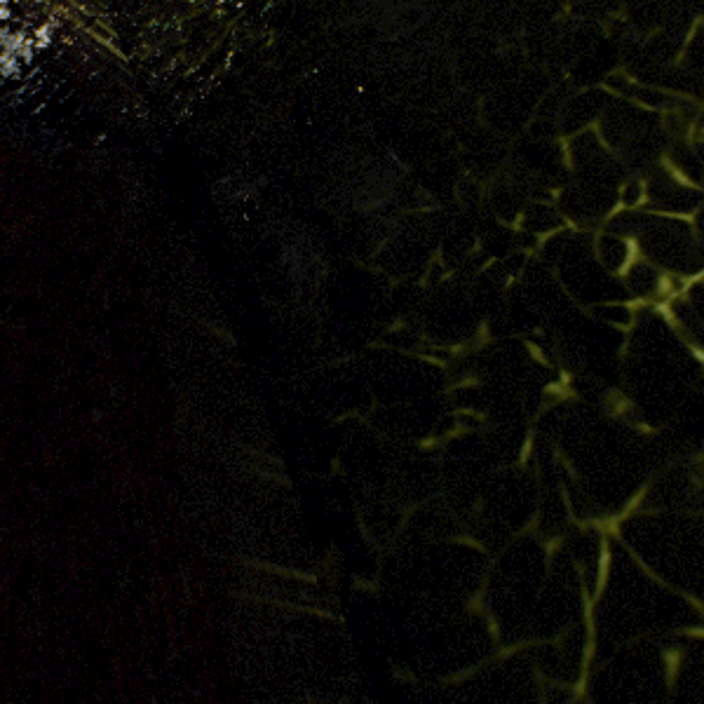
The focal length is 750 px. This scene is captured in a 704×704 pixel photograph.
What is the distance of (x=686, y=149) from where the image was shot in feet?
21.0

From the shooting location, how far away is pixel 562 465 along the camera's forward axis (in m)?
5.85

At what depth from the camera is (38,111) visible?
8.24 metres

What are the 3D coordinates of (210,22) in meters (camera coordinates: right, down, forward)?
(-2.57, -5.96, 12.54)

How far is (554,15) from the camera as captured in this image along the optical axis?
788 centimetres

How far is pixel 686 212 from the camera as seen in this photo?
623cm

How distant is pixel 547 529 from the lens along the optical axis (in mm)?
5691

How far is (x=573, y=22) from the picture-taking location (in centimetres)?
754

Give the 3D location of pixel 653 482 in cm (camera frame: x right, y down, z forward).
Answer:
(205, 81, 546)

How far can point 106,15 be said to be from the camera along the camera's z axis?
44.8 ft

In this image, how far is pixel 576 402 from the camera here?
19.7 feet

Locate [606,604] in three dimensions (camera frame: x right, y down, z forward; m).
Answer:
(1.63, 1.54, 5.30)
